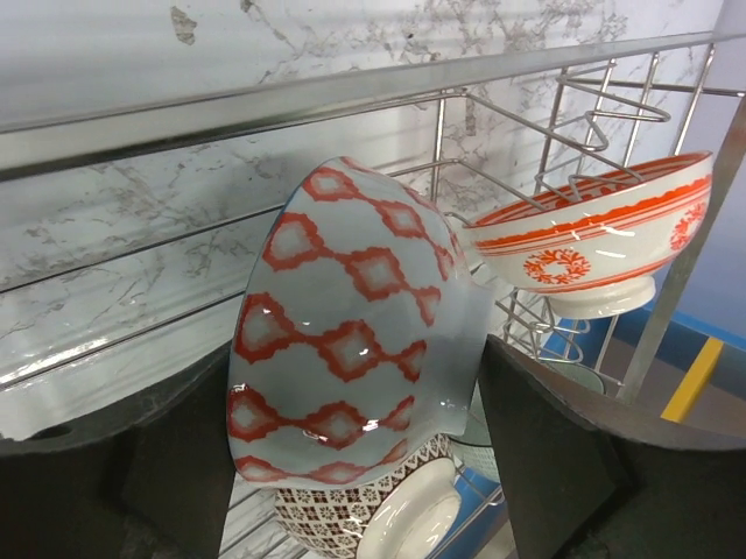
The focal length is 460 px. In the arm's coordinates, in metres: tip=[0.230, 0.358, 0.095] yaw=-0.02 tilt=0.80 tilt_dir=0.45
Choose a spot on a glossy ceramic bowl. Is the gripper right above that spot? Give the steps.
Glossy ceramic bowl: pixel (591, 253)
Where the gripper would land: (364, 344)
Offset right in the picture ≈ 0.098 m
Offset up in the picture ≈ 0.010 m
Picture right, in the arm's axes = (cos(yaw), sin(yaw)) = (cos(-0.02), sin(-0.02)) = (1.000, -0.020)
Picture up, in the arm's axes = (-sin(yaw), cos(yaw)) = (0.020, 1.000)
Move = offset right × picture right + offset up × picture up = 0.098 × (1.000, -0.020) + 0.010 × (0.020, 1.000) = (0.098, 0.008) m
Goal = tip + move = (0.230, 0.358) + (0.098, 0.008) = (0.328, 0.366) m
Length of the move = √(0.098² + 0.008²) = 0.098 m
Lined up (within 0.02 m)? 0.098 ≥ 0.02, so no
